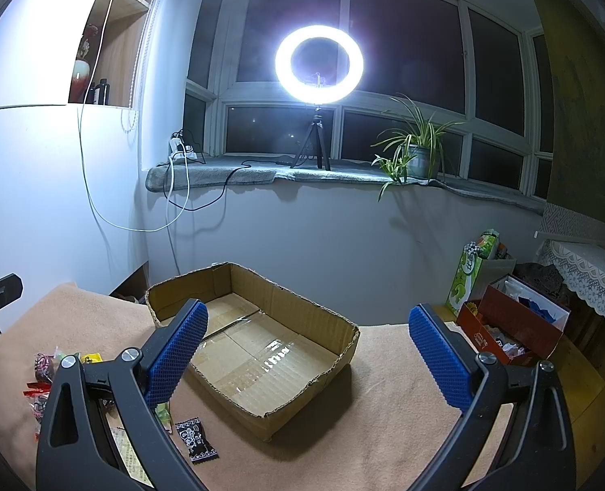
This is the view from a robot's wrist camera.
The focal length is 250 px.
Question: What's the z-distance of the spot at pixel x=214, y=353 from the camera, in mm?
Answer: 296mm

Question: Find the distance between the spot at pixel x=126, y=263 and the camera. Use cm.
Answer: 64.8cm

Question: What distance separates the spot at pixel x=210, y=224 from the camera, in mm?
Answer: 728mm

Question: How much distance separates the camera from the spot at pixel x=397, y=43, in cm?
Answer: 107.6cm

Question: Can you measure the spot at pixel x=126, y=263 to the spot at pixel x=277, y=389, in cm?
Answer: 66.6cm

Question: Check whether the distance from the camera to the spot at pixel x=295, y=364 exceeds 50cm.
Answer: no

